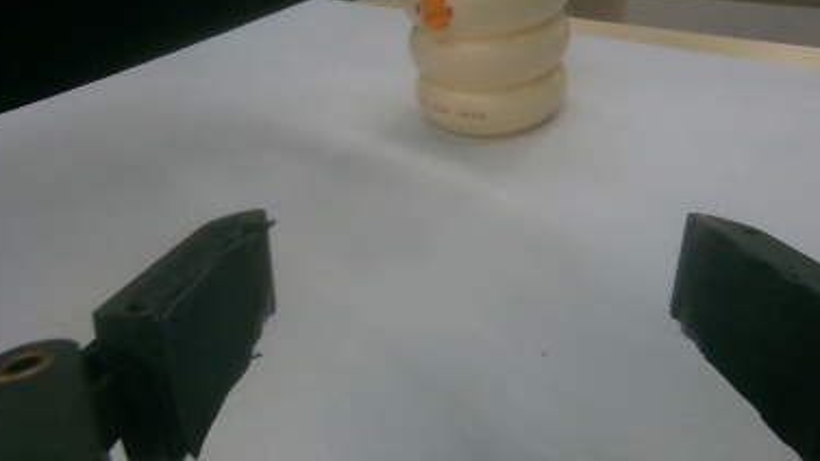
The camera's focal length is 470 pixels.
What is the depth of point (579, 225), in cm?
23.5
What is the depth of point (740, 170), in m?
0.253
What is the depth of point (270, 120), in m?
0.362
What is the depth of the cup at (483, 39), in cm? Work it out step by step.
Actual span: about 9.6 cm
Opposite edges: (410, 39), (568, 39)
Apparent span = 568 - 410 = 158 px
Depth = focal length * actual span / apparent span = 470 * 9.6 / 158 = 28.6 cm
